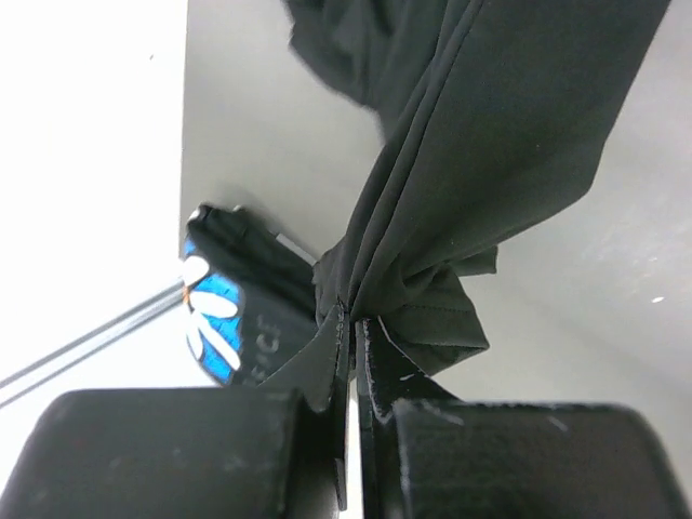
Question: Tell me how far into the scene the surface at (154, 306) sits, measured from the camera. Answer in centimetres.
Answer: 60.5

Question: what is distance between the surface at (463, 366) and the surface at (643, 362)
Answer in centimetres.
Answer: 14.7

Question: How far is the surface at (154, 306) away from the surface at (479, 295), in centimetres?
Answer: 46.5

